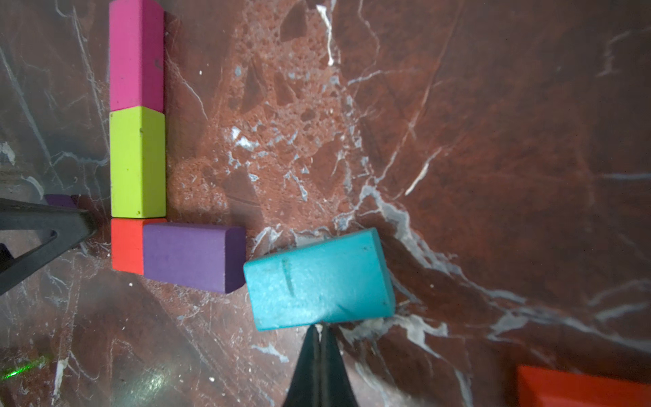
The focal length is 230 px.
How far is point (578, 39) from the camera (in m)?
0.07
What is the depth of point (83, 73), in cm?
17.5
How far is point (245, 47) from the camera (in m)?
0.12
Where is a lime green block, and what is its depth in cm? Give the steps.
Position in the image: (136, 123)
Opposite edges: (110, 162), (165, 162)
Apparent size = 165 - 110 = 55 px
True size: about 3.3 cm
Depth = focal length * true size / apparent size = 230 * 3.3 / 55 = 13.8 cm
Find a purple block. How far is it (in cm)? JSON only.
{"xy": [195, 256], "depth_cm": 11.5}
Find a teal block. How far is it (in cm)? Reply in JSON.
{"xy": [326, 282], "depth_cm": 8.9}
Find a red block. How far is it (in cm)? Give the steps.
Position in the image: (125, 228)
Opposite edges: (138, 219), (138, 273)
Apparent size = 273 - 219 = 54 px
True size: about 3.0 cm
Depth = focal length * true size / apparent size = 230 * 3.0 / 54 = 12.8 cm
